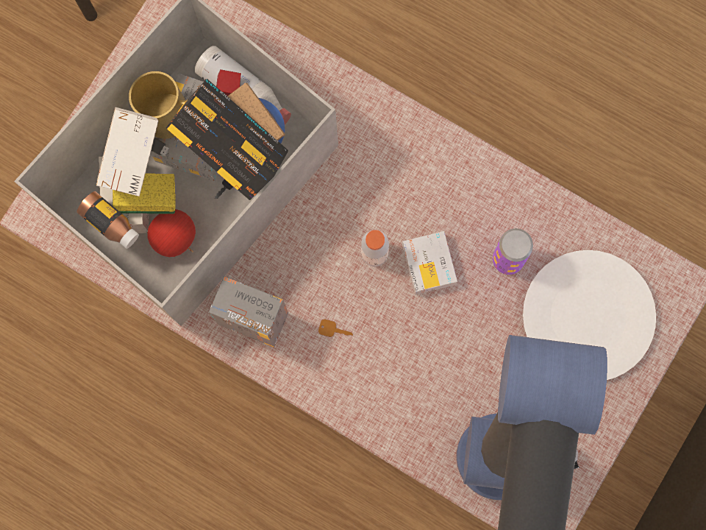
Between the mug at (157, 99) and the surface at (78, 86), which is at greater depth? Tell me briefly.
It would be the surface at (78, 86).
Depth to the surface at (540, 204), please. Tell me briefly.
It's roughly 7.9 feet from the lens.
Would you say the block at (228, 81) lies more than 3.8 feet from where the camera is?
Yes.
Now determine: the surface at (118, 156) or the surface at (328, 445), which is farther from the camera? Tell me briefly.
That would be the surface at (328, 445).
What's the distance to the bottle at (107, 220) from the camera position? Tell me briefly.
The depth is 7.4 feet.
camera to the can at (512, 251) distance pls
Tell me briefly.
Looks like 7.4 feet.
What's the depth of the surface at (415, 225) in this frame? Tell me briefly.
Approximately 7.9 feet.
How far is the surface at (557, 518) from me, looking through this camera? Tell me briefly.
I'd estimate 5.6 feet.
